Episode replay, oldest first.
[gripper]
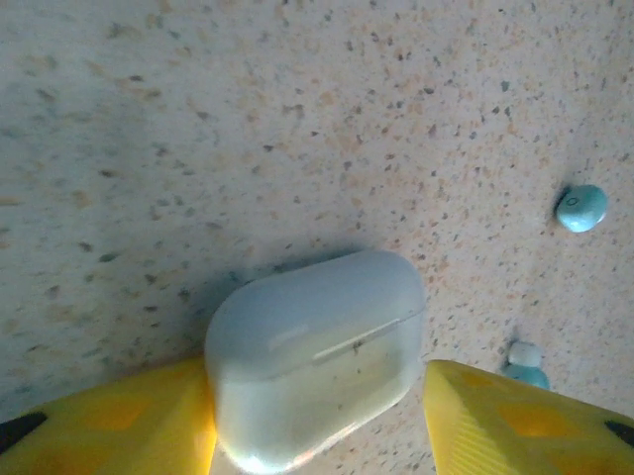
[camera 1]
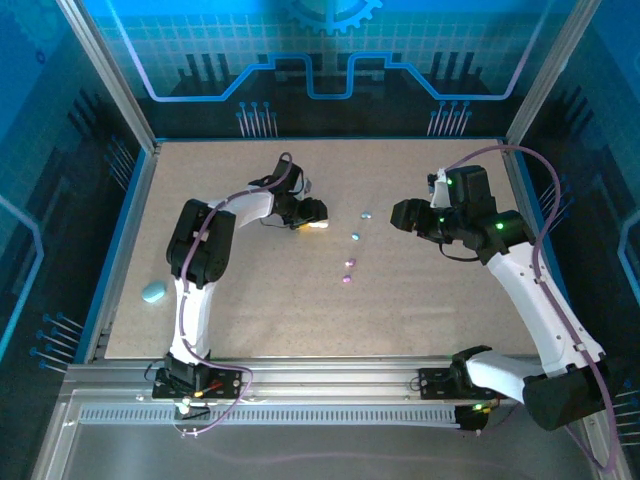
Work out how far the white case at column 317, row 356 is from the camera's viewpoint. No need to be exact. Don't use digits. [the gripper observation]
Eight centimetres.
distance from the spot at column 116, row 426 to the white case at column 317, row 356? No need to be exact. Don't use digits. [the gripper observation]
Four centimetres.
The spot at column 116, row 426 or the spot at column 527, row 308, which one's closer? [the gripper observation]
The spot at column 116, row 426.
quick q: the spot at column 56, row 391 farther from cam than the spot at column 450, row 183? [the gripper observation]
No.
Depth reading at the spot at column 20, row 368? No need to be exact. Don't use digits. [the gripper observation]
Seven centimetres.
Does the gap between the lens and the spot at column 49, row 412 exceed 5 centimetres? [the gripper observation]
Yes.
